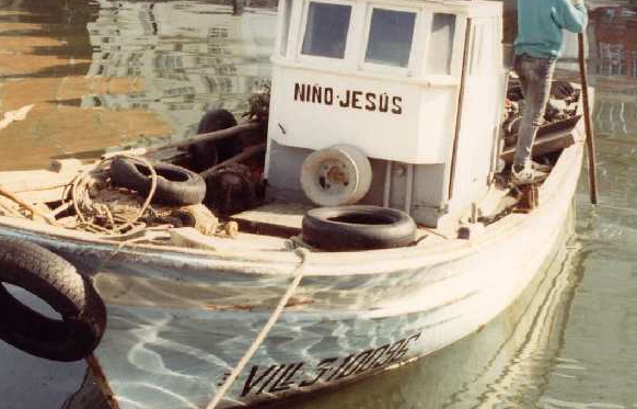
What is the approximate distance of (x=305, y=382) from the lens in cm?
820

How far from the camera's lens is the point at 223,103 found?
1821 centimetres

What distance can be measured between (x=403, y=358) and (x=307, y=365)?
123 cm

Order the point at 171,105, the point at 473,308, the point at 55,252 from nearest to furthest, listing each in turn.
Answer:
the point at 55,252 < the point at 473,308 < the point at 171,105

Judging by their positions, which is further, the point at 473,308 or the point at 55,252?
the point at 473,308

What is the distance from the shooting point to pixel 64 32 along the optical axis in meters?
25.2

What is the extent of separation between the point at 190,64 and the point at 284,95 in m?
12.9

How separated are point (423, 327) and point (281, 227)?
4.62 feet

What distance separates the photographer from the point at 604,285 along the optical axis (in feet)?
37.6

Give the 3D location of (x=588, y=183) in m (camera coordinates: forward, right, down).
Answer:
(15.02, 3.77, -0.29)

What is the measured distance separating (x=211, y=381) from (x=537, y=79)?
454 centimetres

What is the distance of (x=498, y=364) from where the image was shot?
31.9ft

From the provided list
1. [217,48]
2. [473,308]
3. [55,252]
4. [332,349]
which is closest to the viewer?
[55,252]

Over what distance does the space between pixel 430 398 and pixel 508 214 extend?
207 centimetres

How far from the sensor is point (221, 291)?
700cm

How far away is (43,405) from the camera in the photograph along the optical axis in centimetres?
834

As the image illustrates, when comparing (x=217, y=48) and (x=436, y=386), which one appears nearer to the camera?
(x=436, y=386)

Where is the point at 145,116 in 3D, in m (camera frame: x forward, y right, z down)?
(17.27, -2.80, -1.42)

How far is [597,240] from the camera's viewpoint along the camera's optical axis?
1273 cm

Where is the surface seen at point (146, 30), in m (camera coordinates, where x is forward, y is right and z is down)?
(26.05, -4.21, -4.25)

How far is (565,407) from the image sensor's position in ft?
29.1

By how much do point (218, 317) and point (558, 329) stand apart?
449 cm

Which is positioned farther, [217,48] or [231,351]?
[217,48]
